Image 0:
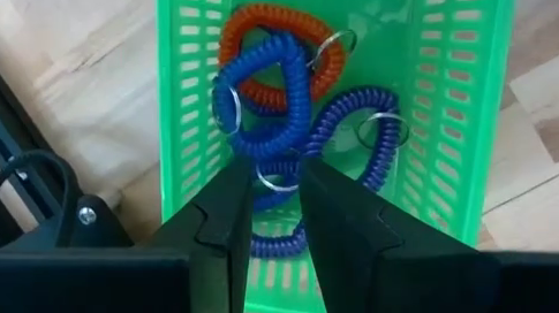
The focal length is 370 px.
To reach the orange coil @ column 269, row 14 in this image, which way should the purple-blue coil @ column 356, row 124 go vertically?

up

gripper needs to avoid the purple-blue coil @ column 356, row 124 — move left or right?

left

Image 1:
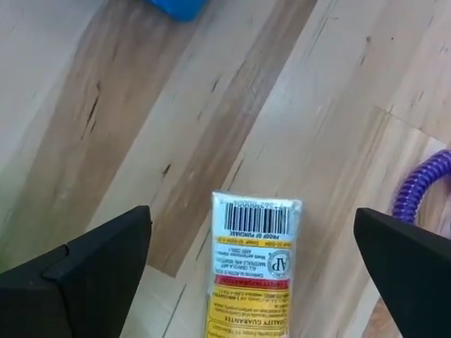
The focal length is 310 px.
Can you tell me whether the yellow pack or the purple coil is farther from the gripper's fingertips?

purple coil

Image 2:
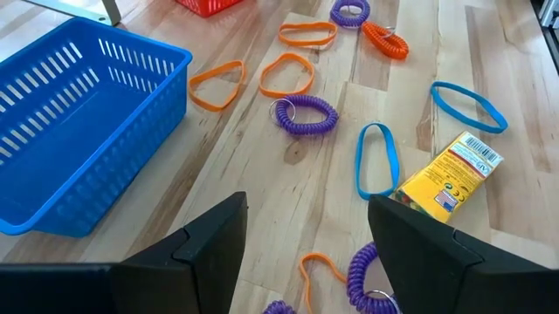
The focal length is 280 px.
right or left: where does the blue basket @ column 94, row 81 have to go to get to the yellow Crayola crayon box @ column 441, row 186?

right

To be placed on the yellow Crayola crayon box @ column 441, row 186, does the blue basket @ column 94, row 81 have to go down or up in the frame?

down

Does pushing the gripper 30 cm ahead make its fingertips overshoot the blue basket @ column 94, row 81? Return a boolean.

True

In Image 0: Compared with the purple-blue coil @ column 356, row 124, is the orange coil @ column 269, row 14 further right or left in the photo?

left

